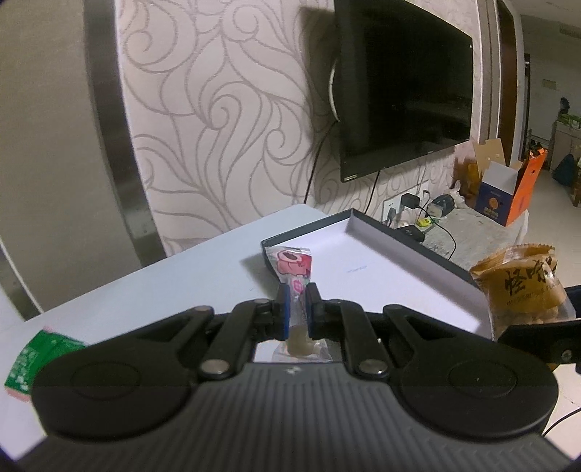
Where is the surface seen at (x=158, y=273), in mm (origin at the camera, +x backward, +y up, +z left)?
(-394, -82, 221)

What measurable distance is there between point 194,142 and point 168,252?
0.250 meters

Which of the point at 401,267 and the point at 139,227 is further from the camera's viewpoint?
the point at 139,227

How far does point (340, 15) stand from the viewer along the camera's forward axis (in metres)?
0.475

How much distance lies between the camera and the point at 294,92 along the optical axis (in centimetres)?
59.4

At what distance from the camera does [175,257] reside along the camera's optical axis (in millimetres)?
429

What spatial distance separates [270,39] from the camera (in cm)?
50.5

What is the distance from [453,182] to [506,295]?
150.0 centimetres

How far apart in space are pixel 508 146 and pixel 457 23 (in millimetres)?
1875

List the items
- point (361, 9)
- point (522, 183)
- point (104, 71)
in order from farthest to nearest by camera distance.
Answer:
point (522, 183) > point (361, 9) > point (104, 71)

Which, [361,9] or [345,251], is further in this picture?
[361,9]

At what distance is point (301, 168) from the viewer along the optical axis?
69.4 cm

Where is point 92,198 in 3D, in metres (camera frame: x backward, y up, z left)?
(-0.377, 0.043, 0.358)

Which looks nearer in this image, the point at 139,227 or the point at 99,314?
the point at 99,314

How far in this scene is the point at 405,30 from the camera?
0.599m

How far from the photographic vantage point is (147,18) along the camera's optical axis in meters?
0.340

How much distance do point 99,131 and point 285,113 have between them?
0.414 meters

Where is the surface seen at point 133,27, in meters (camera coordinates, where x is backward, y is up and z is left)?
(-0.333, 0.365, 0.300)

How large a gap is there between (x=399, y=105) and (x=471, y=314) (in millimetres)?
637

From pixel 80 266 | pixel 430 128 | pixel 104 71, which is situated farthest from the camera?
pixel 430 128

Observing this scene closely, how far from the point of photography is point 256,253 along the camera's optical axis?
16.91 inches

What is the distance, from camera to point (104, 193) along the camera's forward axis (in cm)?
38.9

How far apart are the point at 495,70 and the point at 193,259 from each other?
76.12 inches
